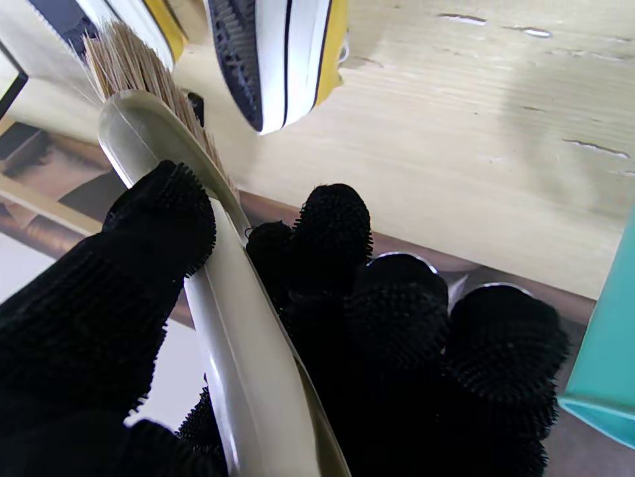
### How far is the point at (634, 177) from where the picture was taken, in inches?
It's about 8.9 inches away.

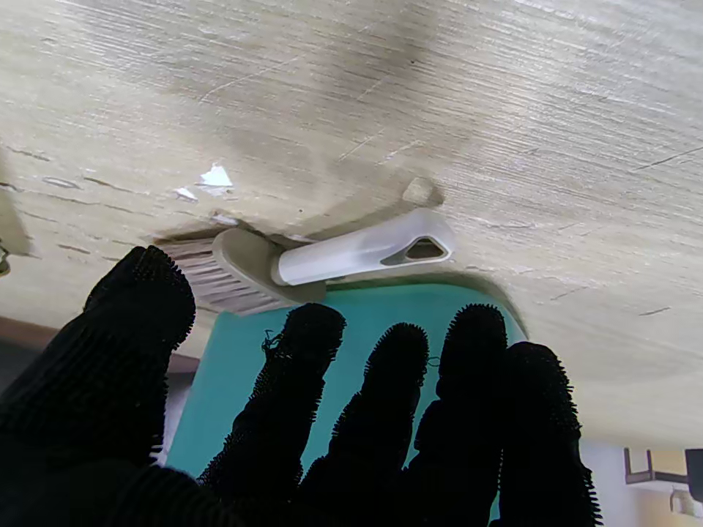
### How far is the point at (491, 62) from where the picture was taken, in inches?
It's about 4.5 inches away.

